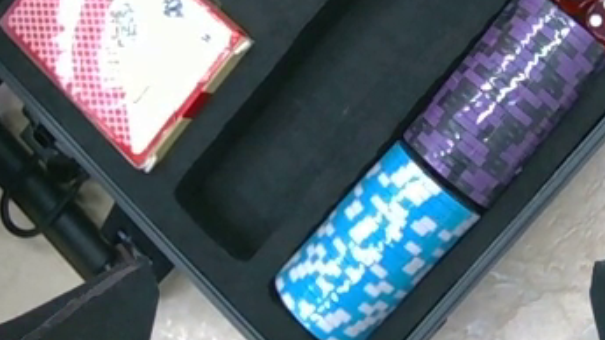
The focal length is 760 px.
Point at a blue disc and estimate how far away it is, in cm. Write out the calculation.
Pixel: (395, 225)
Edges: (302, 325), (436, 181)
Apparent size = sqrt((436 - 302)^2 + (325 - 181)^2) = 197 px
Actual size: about 6.8 cm
Depth = focal length * actual size / apparent size = 760 * 6.8 / 197 = 26.2 cm
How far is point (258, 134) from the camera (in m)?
0.308
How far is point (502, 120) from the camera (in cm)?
25.1
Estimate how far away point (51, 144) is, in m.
0.322
